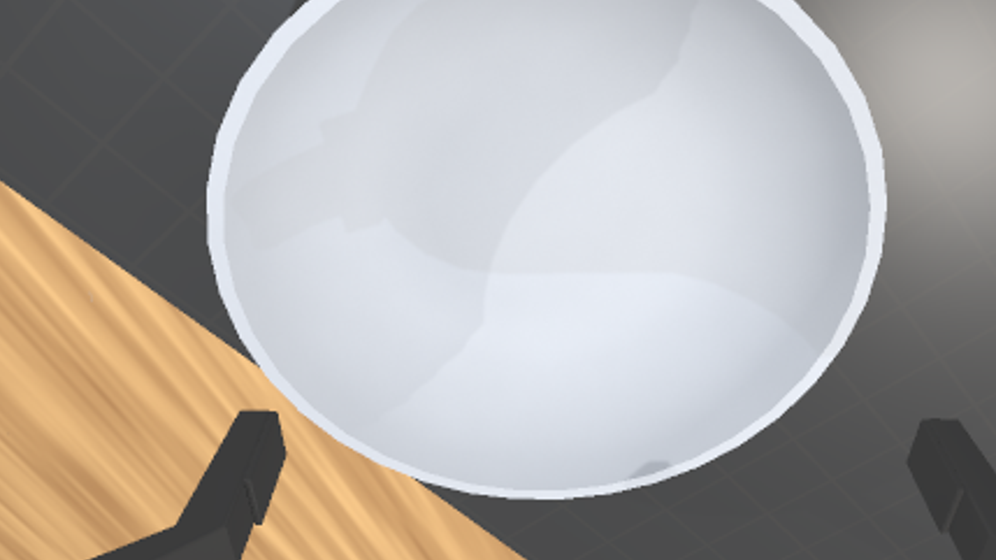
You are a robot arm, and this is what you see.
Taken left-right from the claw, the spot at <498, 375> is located 2 centimetres to the left.
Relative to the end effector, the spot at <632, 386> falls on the right.
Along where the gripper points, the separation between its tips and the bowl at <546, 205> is 6 centimetres.
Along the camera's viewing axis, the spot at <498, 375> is 21 centimetres out.
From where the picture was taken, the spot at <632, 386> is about 21 centimetres away.
